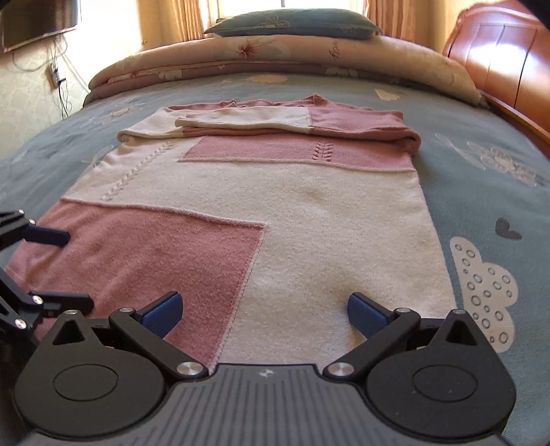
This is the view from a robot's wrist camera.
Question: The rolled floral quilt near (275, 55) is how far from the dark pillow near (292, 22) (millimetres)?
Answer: 173mm

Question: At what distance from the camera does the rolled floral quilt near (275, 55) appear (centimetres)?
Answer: That's 76.1cm.

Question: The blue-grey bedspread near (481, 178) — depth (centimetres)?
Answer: Depth: 24.5cm.

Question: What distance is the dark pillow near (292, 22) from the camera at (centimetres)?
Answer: Roughly 71.5cm.

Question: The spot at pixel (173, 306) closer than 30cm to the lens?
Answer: yes

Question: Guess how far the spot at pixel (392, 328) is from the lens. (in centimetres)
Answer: It's roughly 7.4cm from the lens.

